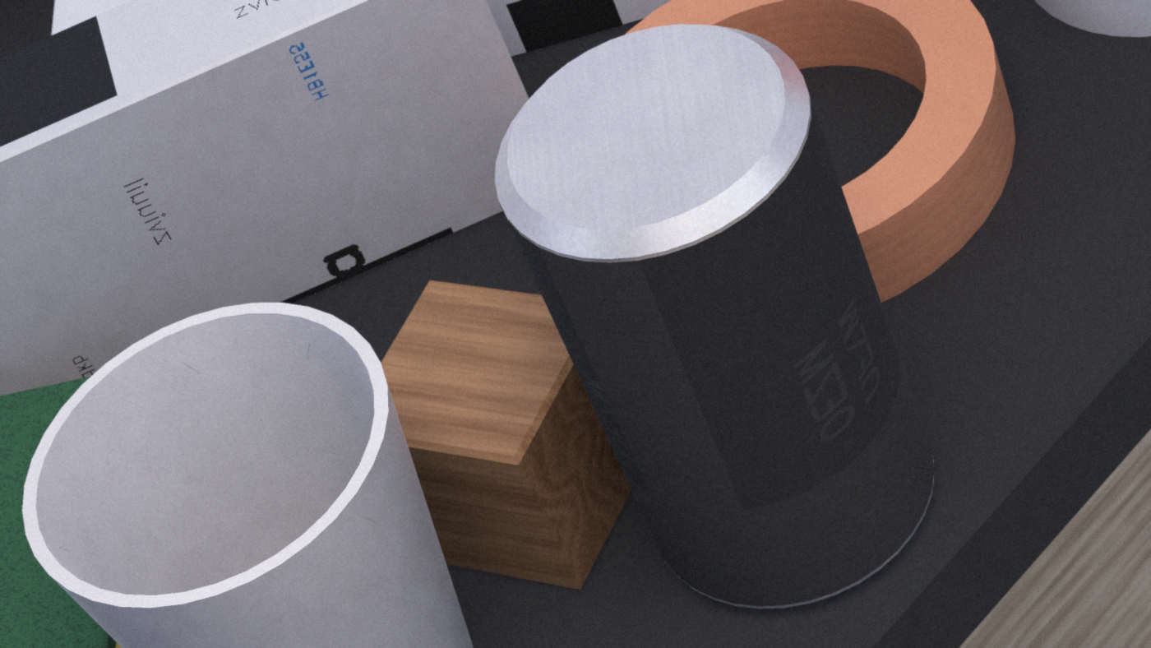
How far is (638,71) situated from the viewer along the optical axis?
0.60 m

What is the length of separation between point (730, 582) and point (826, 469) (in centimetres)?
4.1

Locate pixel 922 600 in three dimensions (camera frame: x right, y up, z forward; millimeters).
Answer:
(76, -61, 648)

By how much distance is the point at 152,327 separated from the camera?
76.2cm

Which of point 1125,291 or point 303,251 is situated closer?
point 1125,291

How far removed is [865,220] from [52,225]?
7.97 inches

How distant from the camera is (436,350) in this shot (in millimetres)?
672

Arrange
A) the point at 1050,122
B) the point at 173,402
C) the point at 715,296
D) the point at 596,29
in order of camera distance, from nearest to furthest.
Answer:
1. the point at 715,296
2. the point at 173,402
3. the point at 1050,122
4. the point at 596,29

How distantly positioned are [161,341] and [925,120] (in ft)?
0.65

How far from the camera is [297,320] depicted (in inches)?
24.56

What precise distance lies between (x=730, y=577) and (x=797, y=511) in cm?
2.8

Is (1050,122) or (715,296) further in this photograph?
(1050,122)

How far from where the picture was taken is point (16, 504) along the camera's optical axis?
28.11 inches

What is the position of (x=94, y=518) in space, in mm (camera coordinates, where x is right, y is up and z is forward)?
(-103, -42, 630)

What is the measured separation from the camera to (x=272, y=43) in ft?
2.35

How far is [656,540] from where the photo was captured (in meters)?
0.66

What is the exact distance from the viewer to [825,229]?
59.0 centimetres
